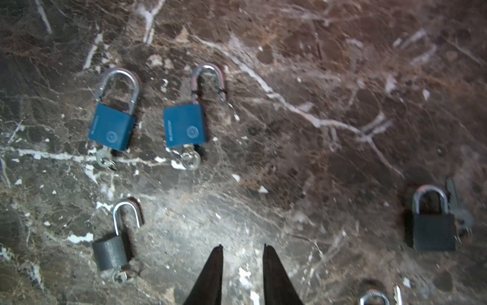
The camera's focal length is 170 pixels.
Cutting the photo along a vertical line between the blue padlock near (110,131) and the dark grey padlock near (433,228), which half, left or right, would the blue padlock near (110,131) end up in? left
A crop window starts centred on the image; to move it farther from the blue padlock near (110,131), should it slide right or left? right
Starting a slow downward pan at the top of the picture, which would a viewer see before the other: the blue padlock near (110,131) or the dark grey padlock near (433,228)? the blue padlock
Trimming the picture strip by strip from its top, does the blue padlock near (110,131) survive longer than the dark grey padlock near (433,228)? no
